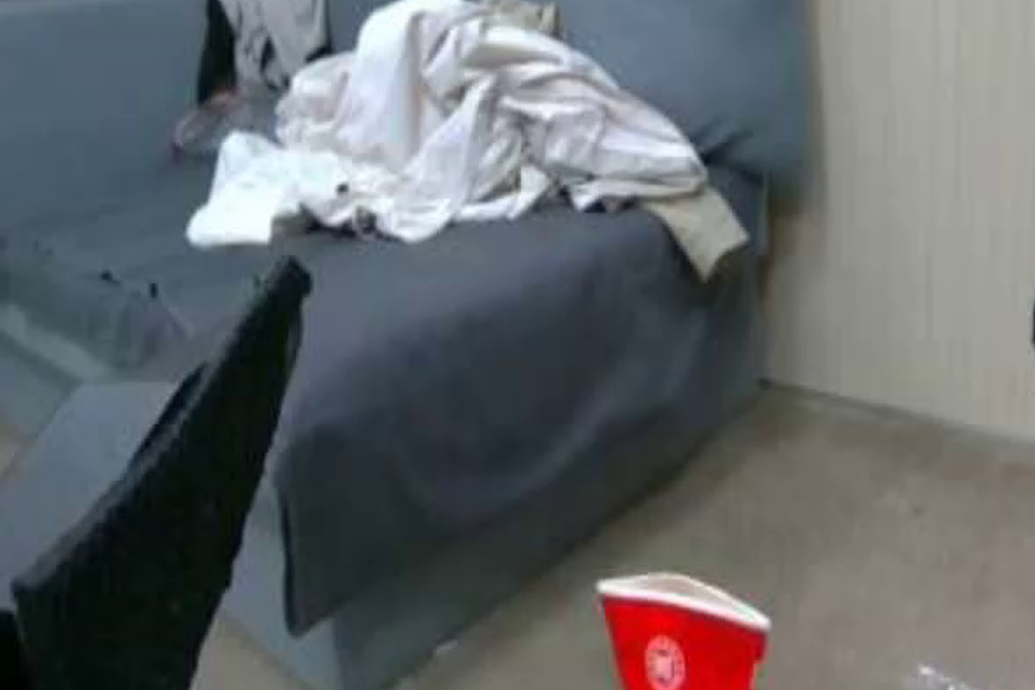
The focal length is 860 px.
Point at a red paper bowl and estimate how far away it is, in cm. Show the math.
Position in the image: (682, 667)
Edges: (618, 681), (768, 641)
Size in pixels = √((768 − 618)² + (681 − 641)²) = 155 px
True size ≈ 13.1 cm
Depth = focal length × true size ÷ size in pixels = 860 × 13.1 ÷ 155 = 72.7 cm
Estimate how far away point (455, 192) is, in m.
1.037
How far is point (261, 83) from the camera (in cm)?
170.0
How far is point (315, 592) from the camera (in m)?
0.715
